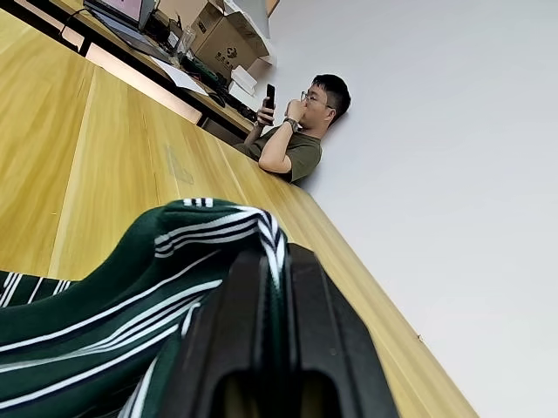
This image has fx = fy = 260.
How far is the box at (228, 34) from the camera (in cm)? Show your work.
Real span ~ 32.5 cm
Edge pixels: (197, 57), (248, 20)
Span in pixels = sqrt((248 - 197)**2 + (57 - 20)**2) = 63 px
Depth = focal length * real span / span in pixels = 260 * 32.5 / 63 = 134.1 cm
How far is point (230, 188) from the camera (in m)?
0.658
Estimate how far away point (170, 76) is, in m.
1.101
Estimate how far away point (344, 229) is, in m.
0.992
